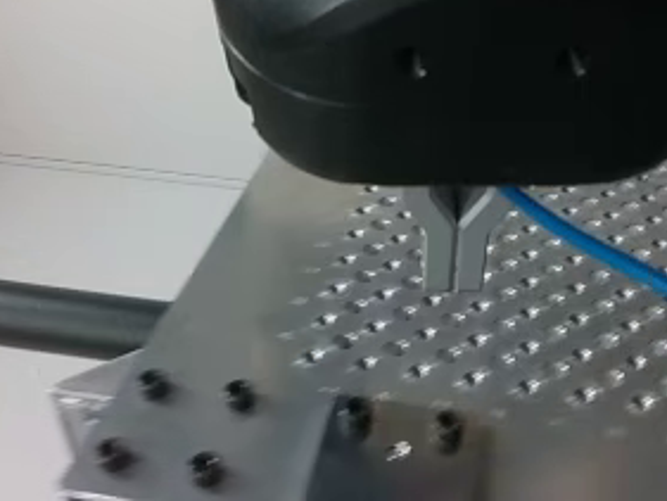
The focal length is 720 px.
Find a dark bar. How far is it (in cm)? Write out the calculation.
Pixel: (51, 319)
Endpoints: (20, 348), (28, 287)
Size in pixels = √((28 - 20)² + (348 - 287)²) = 62 px
Physical size ≈ 2.8 cm
Distance from the camera = focal length · physical size / size in pixels = 720 · 2.8 / 62 = 32.5 cm
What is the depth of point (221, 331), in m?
0.28
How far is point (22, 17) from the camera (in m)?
1.42
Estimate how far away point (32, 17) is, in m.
1.42
